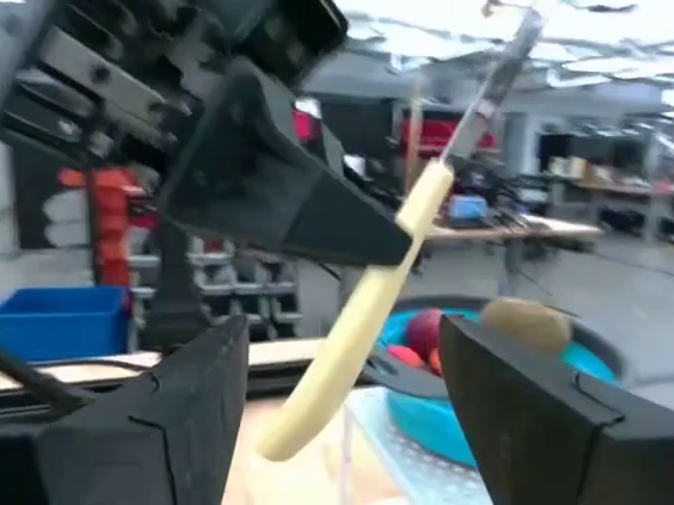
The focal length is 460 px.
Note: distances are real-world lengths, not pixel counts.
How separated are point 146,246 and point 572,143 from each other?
4998 millimetres

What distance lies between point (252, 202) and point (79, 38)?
0.224 ft

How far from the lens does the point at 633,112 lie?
5.372 metres

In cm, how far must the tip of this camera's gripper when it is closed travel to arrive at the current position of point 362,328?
3.1

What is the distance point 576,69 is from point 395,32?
1.989m

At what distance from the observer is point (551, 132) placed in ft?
17.345

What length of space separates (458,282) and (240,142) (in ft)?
13.281

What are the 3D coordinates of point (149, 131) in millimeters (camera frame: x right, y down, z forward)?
(-62, -40, 144)

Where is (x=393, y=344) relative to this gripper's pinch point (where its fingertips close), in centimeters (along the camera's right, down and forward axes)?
(4.8, 6.2, 29.6)

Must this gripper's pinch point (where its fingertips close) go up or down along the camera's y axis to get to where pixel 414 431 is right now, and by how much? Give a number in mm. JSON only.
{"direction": "down", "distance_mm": 111}

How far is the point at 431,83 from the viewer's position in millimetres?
5177

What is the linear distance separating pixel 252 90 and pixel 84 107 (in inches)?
2.02

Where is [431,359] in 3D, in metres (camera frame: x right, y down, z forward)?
(0.076, 0.088, 0.377)

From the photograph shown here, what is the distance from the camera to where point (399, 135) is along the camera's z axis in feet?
16.599

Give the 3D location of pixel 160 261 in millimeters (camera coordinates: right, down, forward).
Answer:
(-233, 12, 578)

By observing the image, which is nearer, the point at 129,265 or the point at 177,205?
the point at 177,205

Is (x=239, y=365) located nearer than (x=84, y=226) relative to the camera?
Yes

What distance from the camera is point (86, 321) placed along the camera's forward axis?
193.1 centimetres

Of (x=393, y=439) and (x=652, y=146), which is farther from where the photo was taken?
(x=652, y=146)

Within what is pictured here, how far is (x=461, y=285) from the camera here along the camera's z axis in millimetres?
3958

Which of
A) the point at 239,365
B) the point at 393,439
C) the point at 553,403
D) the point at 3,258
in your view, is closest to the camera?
the point at 553,403

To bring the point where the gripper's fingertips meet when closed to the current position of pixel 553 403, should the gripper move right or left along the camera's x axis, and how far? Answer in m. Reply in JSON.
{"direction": "right", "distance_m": 0.030}

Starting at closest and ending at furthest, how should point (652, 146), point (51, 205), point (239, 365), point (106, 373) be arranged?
point (239, 365) < point (106, 373) < point (51, 205) < point (652, 146)

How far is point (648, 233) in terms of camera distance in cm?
579.5

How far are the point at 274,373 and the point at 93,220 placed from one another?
204.9cm

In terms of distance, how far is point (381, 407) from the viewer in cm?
39.3

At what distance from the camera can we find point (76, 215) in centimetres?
233.6
